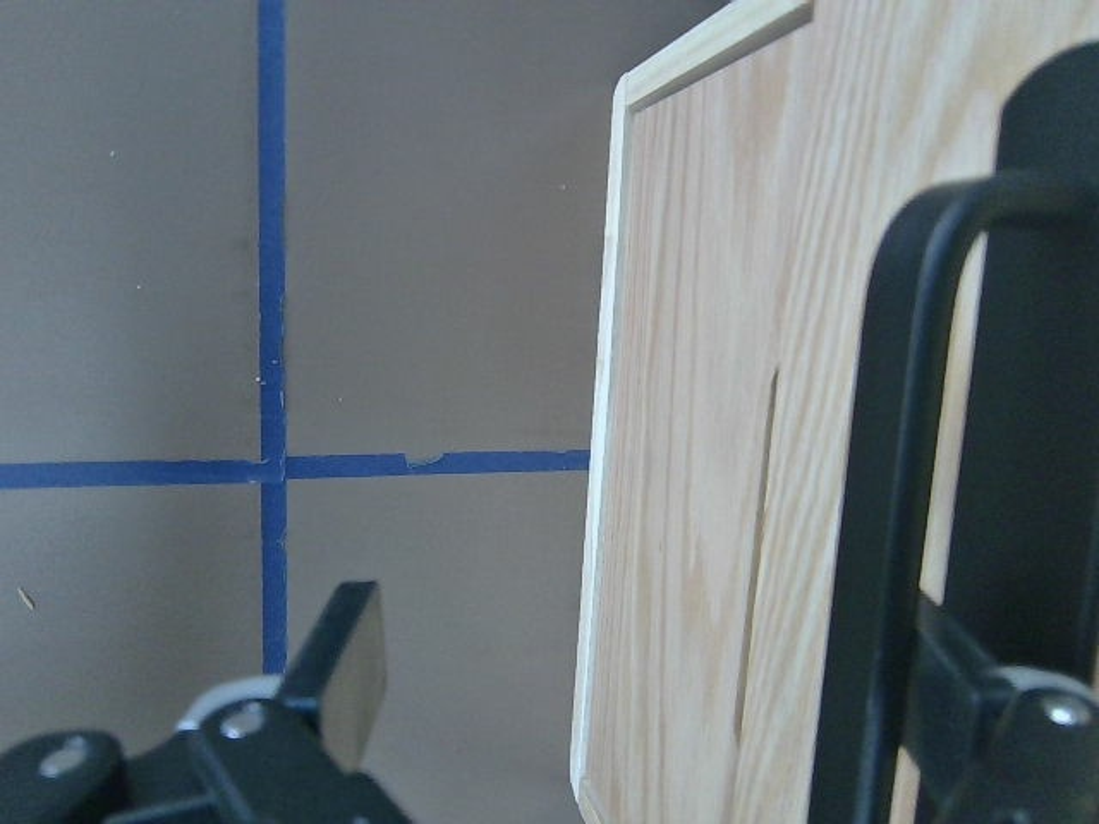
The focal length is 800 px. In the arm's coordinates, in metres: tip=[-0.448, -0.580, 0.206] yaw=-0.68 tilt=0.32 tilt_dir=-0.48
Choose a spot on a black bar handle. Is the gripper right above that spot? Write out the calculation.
Black bar handle: at (929, 239)
Where the gripper would land: (456, 438)
Gap right in the image ≈ 0.032 m
Gap up in the image ≈ 0.068 m
Image right, in the arm's axes = (cos(yaw), sin(yaw)) = (cos(-0.68), sin(-0.68)) = (0.778, -0.629)
Image up, in the arm's axes = (-sin(yaw), cos(yaw)) = (0.629, 0.778)
Move = gap right × image right + gap up × image up = 0.032 × (0.778, -0.629) + 0.068 × (0.629, 0.778) = (0.068, 0.033) m
Target = tip + move = (-0.448, -0.580) + (0.068, 0.033) = (-0.380, -0.547) m
Distance to move = √(0.068² + 0.033²) = 0.076 m
Lined up (within 0.02 m)? 0.076 ≥ 0.02, so no
